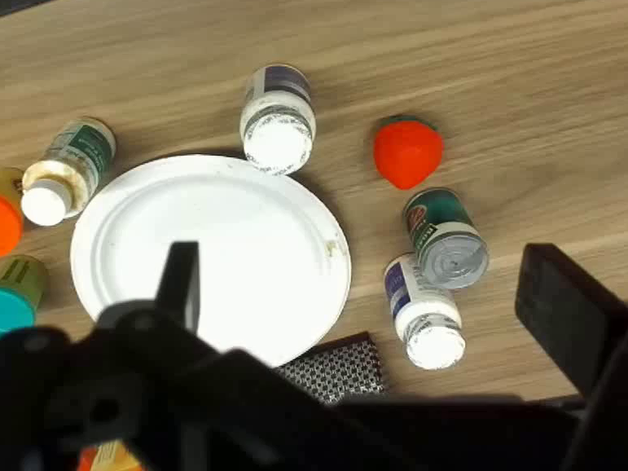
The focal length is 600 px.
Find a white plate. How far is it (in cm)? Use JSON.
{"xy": [204, 199], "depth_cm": 45.7}
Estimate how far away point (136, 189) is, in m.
0.441
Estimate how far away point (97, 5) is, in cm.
39.3
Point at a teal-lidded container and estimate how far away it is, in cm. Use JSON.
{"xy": [5, 302], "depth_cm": 45.0}
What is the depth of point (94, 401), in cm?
11.1
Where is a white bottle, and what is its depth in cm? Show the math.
Location: (63, 176)
Edge pixels: (44, 152), (92, 194)
Size in pixels = sqrt((92 - 44)**2 + (194 - 152)**2) = 64 px
True size ~ 4.0 cm
Depth = focal length * true size / size in pixels = 600 * 4.0 / 64 = 37.5 cm
